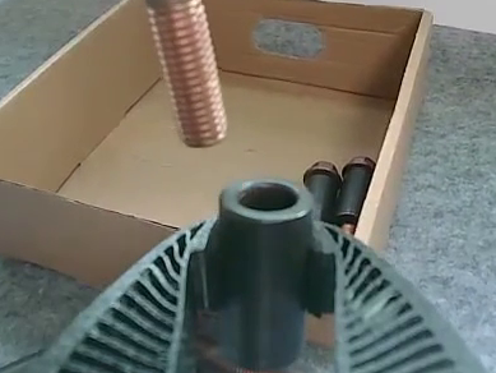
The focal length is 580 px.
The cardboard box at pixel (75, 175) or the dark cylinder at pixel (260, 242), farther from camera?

cardboard box

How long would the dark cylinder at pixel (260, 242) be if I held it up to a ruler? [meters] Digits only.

0.039

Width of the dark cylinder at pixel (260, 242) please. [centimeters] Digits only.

1.8

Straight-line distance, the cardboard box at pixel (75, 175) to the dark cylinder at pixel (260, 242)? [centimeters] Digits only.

26.2

